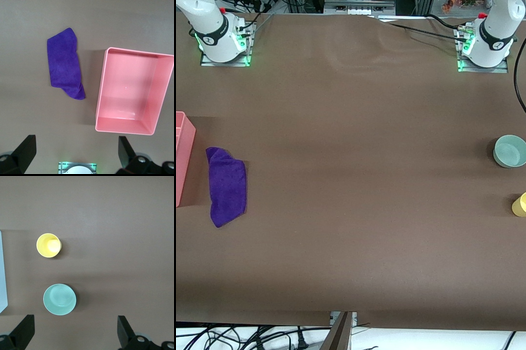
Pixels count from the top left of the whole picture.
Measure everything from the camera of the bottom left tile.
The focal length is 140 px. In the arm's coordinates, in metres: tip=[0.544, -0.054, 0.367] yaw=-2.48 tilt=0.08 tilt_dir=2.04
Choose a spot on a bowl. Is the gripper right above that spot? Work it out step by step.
Bowl: at (59, 299)
Where the gripper would land: (84, 264)
Gap right in the image: about -0.100 m
Gap up in the image: about -0.138 m
Image right, in the arm's axes = (cos(yaw), sin(yaw)) = (cos(-2.48), sin(-2.48)) = (-0.789, -0.614)
Image up, in the arm's axes = (-sin(yaw), cos(yaw)) = (0.614, -0.789)
Move = gap right * image right + gap up * image up = -0.100 * (-0.789, -0.614) + (-0.138) * (0.614, -0.789) = (-0.006, 0.170) m
Target = tip + move = (0.544, -0.054) + (-0.006, 0.170) = (0.538, 0.116) m
Distance to move = sqrt((-0.006)^2 + 0.170^2) = 0.170 m
Lined up (within 0.02 m)? 0.170 >= 0.02, so no
